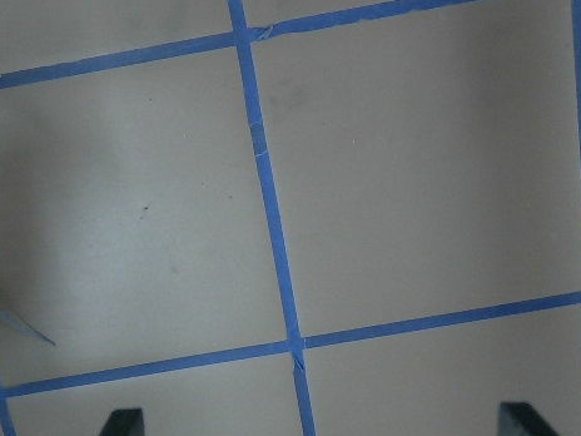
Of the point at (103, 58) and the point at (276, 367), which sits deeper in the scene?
the point at (276, 367)
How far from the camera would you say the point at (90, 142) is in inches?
16.7 inches
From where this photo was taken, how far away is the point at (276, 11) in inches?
16.0 inches
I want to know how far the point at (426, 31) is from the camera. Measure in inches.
16.3 inches
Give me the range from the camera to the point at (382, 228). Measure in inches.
17.6 inches
